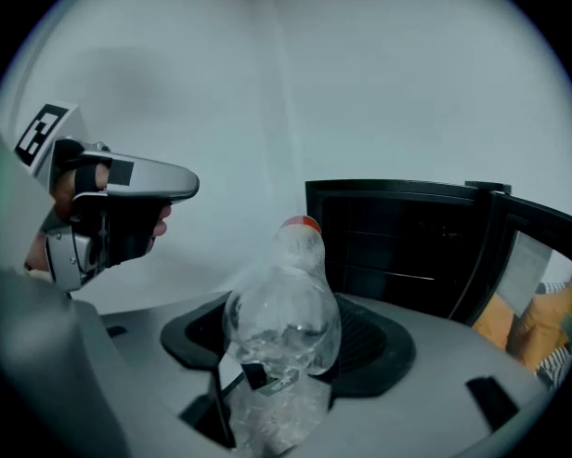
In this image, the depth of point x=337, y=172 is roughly 0.527 meters.
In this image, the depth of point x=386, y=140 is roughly 0.387 meters.
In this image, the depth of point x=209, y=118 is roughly 0.386 meters.
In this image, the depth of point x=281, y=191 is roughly 0.631 meters.
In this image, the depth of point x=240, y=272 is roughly 0.589 meters.
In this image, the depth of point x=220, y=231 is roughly 0.499 meters.
